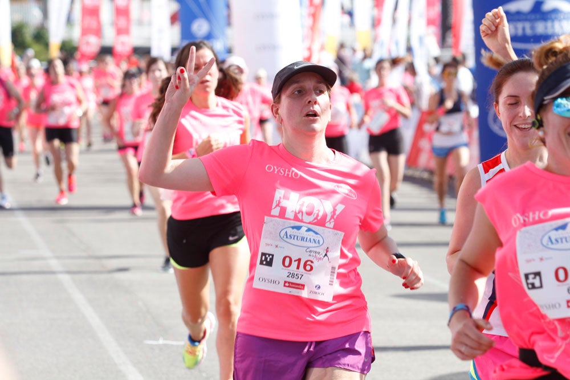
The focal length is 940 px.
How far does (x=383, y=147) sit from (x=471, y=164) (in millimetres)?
2746

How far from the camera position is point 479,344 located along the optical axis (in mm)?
2615

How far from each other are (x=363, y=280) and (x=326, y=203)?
5.64 metres

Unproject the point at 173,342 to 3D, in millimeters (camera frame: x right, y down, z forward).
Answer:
(-806, 1105, 6828)

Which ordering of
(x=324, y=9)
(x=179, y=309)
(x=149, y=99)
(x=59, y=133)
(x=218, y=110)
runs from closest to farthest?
(x=218, y=110)
(x=179, y=309)
(x=149, y=99)
(x=59, y=133)
(x=324, y=9)

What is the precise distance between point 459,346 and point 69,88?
13267 mm

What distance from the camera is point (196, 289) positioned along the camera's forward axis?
220 inches

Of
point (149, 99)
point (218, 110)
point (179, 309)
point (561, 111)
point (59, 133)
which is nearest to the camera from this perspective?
point (561, 111)

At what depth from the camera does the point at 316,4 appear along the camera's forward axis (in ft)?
52.1

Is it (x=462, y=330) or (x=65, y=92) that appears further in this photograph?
(x=65, y=92)

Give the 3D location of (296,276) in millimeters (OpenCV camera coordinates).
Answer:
(44, 324, 3553)

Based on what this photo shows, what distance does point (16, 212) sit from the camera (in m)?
13.7

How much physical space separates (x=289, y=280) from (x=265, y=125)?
11267 millimetres

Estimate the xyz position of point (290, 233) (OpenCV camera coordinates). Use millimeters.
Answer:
(20, 163, 3549)

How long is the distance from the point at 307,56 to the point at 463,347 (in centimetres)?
1238

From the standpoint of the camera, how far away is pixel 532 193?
262cm

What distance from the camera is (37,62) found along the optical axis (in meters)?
23.2

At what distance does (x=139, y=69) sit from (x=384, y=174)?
1182cm

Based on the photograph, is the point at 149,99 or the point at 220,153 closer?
the point at 220,153

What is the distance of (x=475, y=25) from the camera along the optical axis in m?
6.11

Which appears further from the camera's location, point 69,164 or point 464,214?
point 69,164

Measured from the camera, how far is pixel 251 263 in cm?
366

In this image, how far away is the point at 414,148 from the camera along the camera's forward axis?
1778 centimetres
